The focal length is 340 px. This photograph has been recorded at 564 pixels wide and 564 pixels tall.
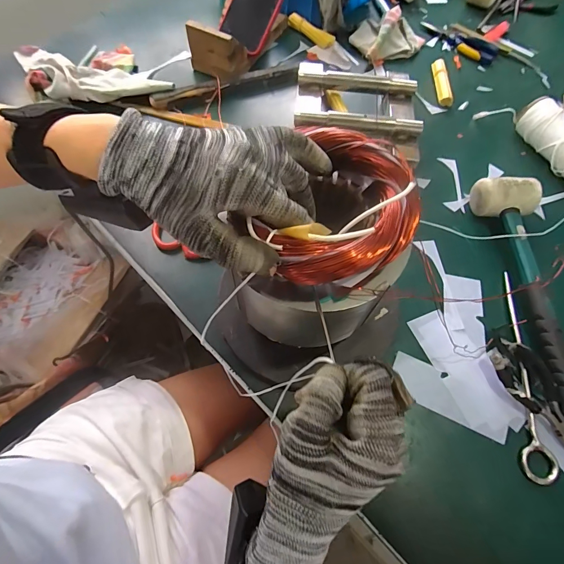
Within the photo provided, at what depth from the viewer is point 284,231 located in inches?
8.48

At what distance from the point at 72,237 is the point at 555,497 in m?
1.045

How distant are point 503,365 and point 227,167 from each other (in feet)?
1.063

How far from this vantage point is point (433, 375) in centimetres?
35.3

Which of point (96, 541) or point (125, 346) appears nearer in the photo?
point (96, 541)

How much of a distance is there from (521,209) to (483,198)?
4.9cm

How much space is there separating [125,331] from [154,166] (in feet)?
3.200

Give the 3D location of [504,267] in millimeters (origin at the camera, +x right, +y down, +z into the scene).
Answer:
(271, -17, 416)

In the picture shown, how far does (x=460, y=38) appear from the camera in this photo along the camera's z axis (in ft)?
2.095

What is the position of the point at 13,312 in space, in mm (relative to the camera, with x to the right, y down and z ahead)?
(-679, 78, 866)

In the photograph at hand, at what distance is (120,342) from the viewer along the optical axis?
3.437 ft

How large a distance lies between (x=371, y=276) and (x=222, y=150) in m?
0.135

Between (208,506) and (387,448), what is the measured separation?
351 millimetres

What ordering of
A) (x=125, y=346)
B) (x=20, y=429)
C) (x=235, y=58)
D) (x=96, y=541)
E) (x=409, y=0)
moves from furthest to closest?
(x=125, y=346)
(x=409, y=0)
(x=235, y=58)
(x=20, y=429)
(x=96, y=541)

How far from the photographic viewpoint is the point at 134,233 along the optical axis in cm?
41.7

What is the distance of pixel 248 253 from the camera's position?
0.209m

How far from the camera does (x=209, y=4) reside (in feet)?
2.288

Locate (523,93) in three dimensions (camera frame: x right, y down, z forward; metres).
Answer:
(0.407, -0.317, 0.584)

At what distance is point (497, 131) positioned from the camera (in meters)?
0.529

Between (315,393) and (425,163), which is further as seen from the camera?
(425,163)

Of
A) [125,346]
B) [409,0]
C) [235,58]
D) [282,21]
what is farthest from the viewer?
[125,346]

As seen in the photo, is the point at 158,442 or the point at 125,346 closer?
the point at 158,442

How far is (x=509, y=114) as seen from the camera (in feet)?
1.701
